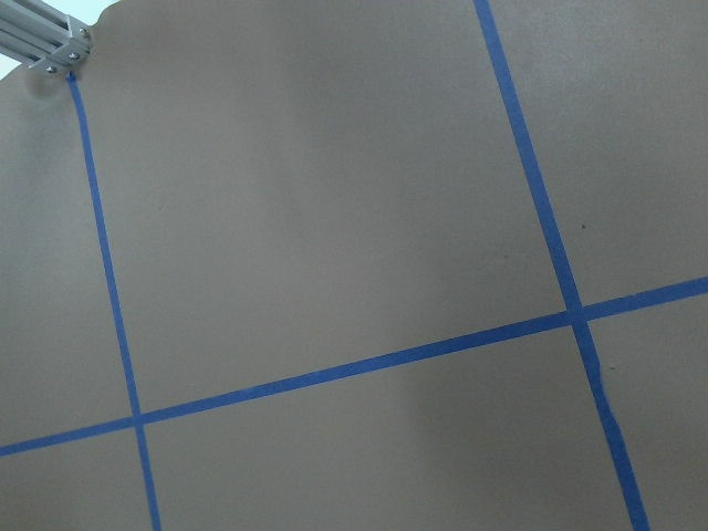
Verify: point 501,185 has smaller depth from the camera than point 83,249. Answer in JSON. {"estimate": true}
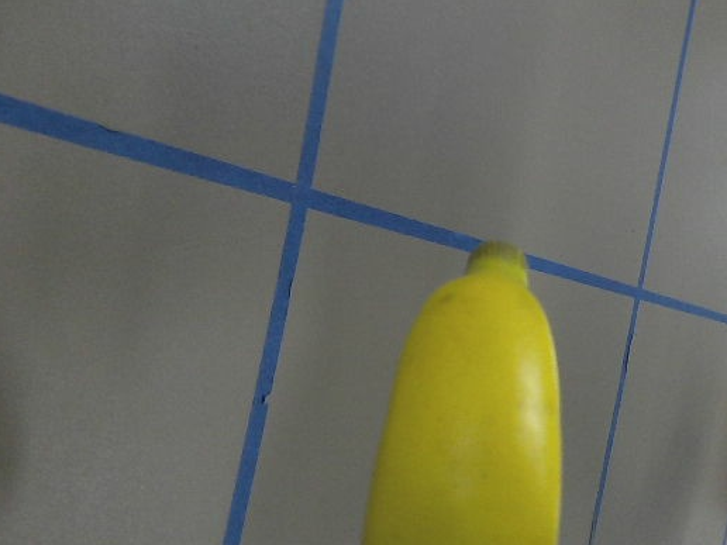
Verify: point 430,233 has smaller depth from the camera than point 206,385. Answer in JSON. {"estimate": false}
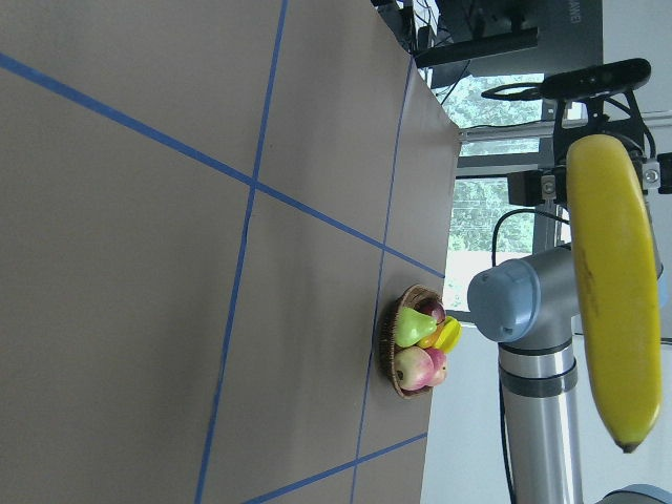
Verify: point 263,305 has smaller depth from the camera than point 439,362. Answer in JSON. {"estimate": true}
